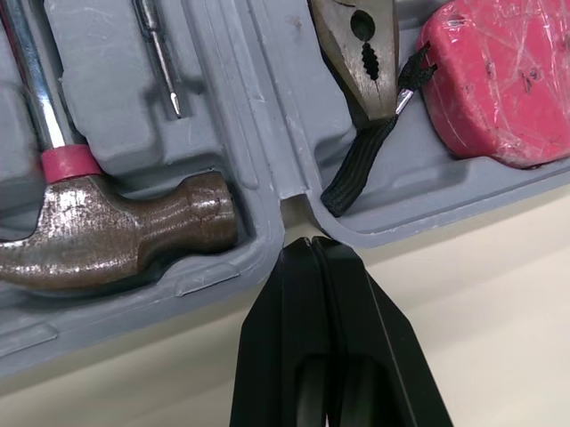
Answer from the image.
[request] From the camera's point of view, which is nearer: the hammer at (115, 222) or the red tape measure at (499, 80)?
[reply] the hammer
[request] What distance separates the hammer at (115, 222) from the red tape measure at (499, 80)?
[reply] Straight line: 11.4cm.
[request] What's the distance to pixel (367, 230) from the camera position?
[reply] Maybe 9.4cm.
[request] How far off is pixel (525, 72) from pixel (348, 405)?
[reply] Roughly 10.8cm.
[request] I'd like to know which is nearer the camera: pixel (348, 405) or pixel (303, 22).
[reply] Closer: pixel (348, 405)
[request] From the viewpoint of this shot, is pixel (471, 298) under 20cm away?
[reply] Yes
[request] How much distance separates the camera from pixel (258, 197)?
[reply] 8.7cm, roughly.
